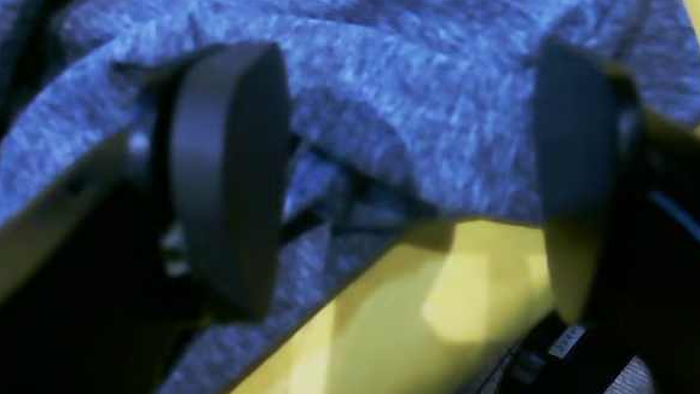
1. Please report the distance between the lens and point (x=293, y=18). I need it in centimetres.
14.8
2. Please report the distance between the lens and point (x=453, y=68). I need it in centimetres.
13.1
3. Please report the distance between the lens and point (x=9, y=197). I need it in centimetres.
15.8
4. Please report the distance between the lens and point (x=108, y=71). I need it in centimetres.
14.5
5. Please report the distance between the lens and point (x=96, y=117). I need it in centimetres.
15.1
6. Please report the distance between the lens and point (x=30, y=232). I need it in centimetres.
7.5
